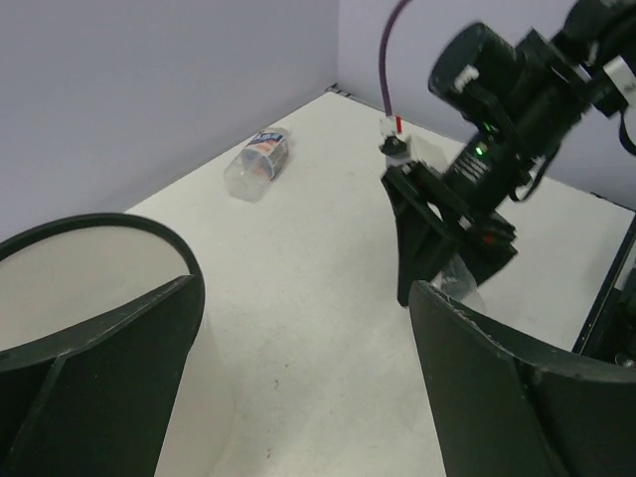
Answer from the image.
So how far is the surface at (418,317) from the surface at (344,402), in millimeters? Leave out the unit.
372
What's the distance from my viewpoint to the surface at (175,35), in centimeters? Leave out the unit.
64.4
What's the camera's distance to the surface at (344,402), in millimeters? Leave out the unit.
470
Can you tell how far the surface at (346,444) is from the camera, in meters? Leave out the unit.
0.439
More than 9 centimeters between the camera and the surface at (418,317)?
yes
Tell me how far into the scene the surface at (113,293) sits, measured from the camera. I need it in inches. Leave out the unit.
14.6
